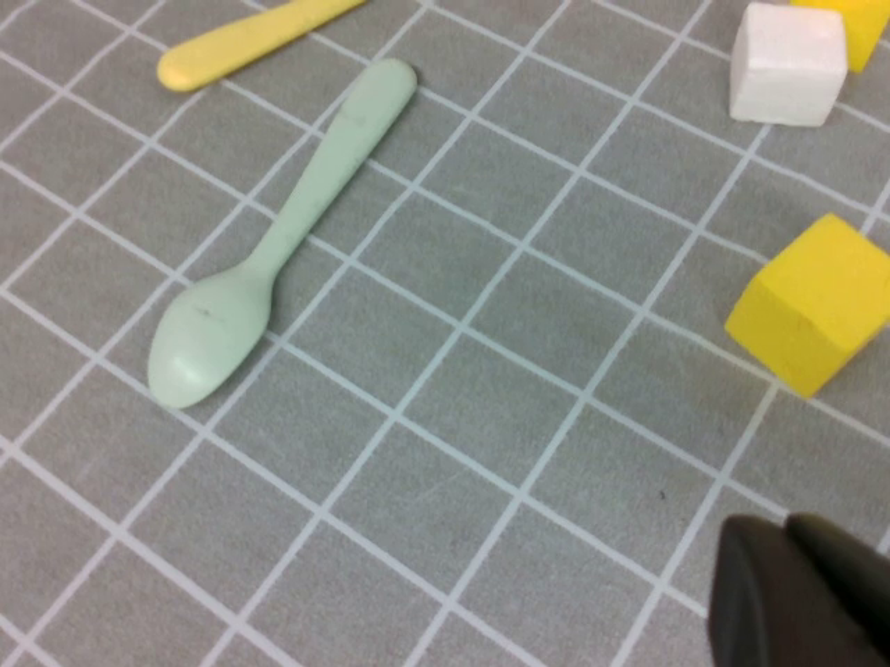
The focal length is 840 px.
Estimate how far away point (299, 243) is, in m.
0.30
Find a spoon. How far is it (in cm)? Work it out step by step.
Position in the image: (280, 236)
Opposite edges: (155, 399), (412, 69)
Size in pixels = sqrt((412 - 155)^2 + (399 - 69)^2) = 418 px
Actual size ≈ 15.8 cm
Distance = focal length * actual size / size in pixels = 840 * 15.8 / 418 = 31.8 cm
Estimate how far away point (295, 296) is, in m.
0.30
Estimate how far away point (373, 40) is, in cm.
34.7
